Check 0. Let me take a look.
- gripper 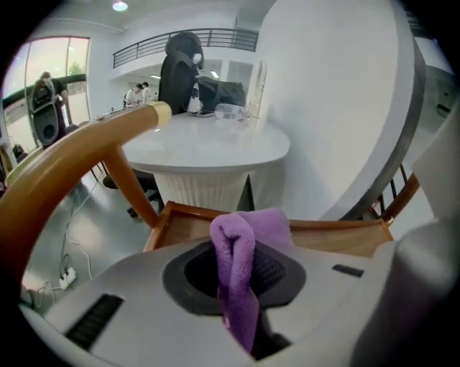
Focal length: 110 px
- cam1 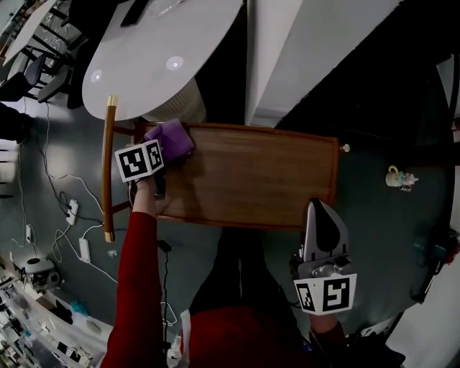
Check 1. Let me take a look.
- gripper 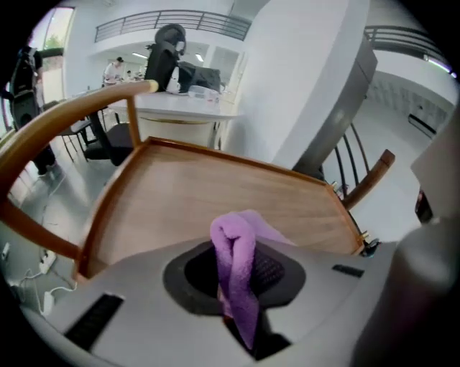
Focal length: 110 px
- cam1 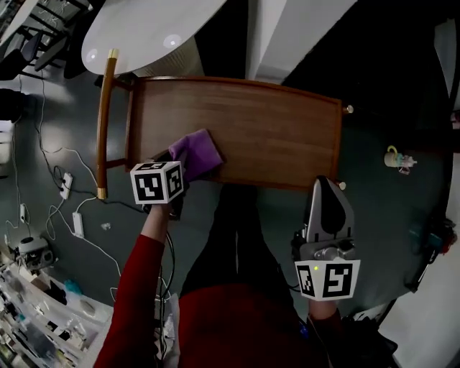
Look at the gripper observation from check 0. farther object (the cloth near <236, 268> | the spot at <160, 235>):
the spot at <160, 235>
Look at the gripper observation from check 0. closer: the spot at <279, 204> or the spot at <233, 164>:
the spot at <233, 164>
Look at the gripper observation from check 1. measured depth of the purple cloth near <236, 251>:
0.08 metres
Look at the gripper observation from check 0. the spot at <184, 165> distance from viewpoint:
0.09 metres
